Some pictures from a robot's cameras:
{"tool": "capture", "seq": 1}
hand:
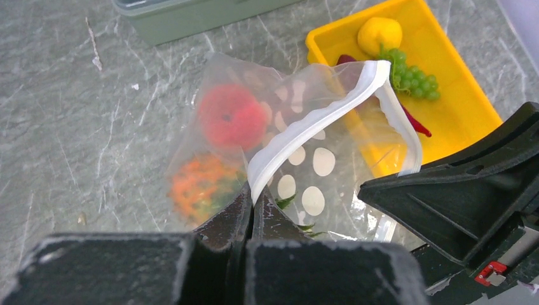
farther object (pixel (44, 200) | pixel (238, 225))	Pixel (44, 200).
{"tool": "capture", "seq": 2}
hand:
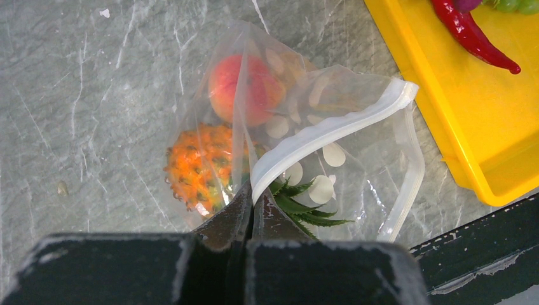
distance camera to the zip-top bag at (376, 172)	36.3 cm.
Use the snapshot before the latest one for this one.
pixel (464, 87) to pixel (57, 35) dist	72.5 cm.
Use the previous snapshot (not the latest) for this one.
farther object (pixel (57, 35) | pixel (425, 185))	Pixel (57, 35).
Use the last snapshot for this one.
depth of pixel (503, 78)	36.7 cm.
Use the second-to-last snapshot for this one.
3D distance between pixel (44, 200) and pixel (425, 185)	50.6 cm.
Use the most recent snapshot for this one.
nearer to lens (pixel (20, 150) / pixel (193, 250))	Pixel (193, 250).
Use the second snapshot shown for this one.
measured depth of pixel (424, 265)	36.9 cm.
